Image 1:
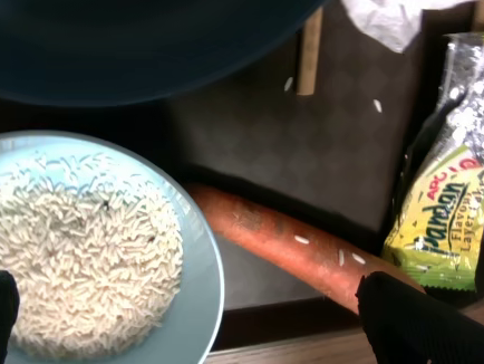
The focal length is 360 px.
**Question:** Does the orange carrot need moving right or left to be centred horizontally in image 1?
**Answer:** left

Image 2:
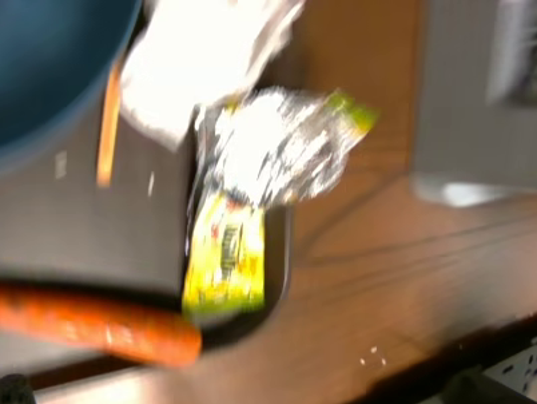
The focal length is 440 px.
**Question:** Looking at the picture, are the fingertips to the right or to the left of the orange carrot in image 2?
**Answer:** right

